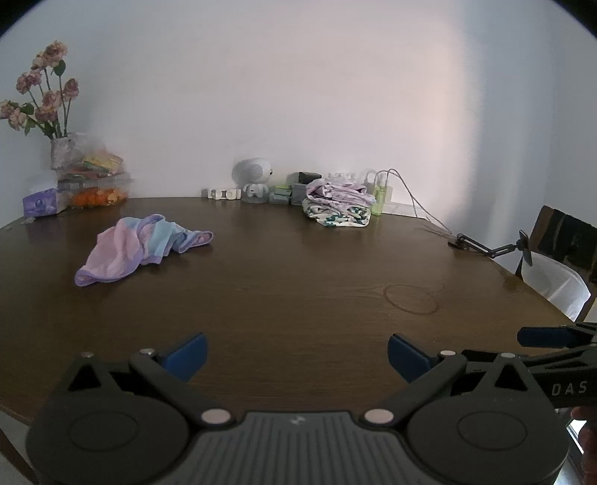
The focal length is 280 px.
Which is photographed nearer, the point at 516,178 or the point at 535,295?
the point at 535,295

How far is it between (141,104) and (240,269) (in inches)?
29.04

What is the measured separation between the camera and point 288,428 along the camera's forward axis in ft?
0.181

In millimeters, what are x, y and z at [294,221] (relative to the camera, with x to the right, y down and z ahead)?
(-9, -112, 638)

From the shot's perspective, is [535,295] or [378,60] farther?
[378,60]

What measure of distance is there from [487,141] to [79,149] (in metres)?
1.414

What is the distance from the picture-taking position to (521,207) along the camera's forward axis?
37.05 inches

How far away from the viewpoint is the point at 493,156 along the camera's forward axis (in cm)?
84.0

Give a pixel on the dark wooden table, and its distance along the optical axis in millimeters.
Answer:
(299, 291), 339 millimeters

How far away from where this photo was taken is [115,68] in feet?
1.944

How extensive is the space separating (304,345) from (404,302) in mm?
160

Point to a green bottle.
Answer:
(379, 198)

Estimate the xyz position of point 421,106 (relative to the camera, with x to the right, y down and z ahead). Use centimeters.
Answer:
(41.2, -55.0, 75.8)

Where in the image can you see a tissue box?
(39, 202)

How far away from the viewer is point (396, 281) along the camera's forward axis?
395 mm

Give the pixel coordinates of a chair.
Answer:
[560,261]

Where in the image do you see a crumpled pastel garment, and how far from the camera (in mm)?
[142,246], 369 mm

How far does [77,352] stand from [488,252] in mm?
790

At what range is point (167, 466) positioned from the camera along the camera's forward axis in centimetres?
4.0

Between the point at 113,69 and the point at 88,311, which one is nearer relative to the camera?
the point at 88,311

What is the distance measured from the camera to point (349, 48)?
2.171 feet

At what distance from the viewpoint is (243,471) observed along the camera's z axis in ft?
0.136
